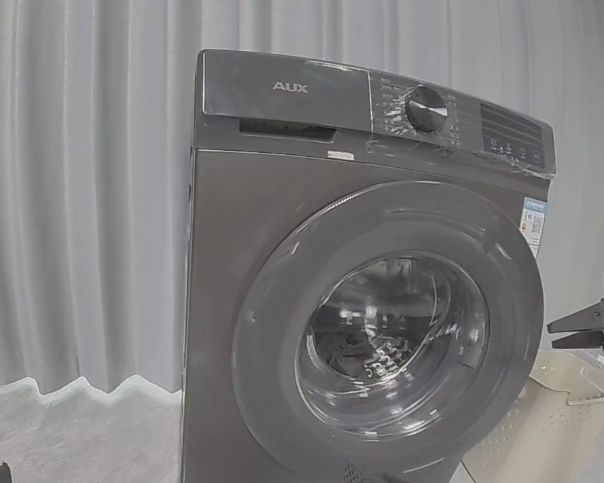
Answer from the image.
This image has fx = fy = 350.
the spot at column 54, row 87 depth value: 75.4 centimeters
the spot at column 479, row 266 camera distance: 58.5 centimeters
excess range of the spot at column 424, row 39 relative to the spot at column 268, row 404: 59.5 centimeters
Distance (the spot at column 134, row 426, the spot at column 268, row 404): 58.8 centimeters
